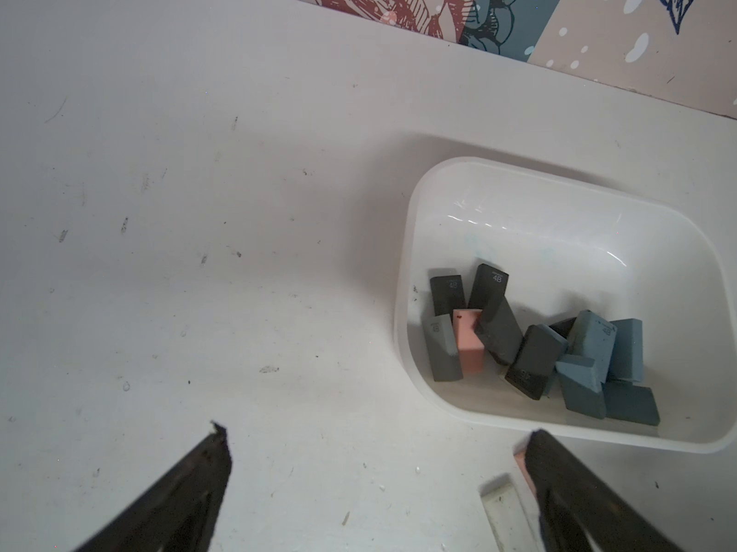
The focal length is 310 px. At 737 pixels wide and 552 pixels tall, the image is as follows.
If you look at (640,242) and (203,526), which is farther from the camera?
(640,242)

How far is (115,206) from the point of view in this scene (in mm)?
240

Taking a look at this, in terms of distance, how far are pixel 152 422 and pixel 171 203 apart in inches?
5.92

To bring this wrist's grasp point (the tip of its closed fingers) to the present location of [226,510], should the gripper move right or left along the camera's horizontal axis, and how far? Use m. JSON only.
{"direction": "left", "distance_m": 0.093}

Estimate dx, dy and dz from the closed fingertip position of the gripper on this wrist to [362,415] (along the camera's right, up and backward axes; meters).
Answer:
(-0.006, -0.047, -0.133)

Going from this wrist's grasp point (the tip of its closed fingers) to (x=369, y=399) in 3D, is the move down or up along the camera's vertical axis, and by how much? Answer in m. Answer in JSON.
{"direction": "down", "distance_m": 0.037}

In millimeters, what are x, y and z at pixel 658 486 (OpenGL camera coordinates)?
(233, -159, -248)

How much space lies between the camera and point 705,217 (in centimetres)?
32.2

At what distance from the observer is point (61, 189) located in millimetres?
237

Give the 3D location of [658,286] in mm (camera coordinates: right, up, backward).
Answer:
(251, -8, -265)

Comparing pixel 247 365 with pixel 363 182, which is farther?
pixel 363 182

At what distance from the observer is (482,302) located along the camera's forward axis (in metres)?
0.251

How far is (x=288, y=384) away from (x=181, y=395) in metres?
0.071

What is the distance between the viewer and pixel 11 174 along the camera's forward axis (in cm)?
23.5

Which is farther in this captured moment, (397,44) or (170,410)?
(397,44)

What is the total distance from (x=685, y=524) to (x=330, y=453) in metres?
0.285

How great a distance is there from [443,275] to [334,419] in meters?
0.136

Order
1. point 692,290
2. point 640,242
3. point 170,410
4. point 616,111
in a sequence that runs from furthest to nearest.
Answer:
point 616,111
point 640,242
point 692,290
point 170,410

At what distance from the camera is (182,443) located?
21.0cm

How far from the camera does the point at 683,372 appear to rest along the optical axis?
0.238 m

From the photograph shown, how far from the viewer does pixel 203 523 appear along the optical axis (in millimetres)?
85

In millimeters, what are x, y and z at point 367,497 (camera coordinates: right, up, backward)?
(0, -143, -217)

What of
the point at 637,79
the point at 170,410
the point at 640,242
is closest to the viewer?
the point at 170,410

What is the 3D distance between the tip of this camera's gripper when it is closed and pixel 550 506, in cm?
5.0

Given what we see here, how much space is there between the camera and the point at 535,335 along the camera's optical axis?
0.230 meters

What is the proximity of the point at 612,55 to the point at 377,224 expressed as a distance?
1.170 ft
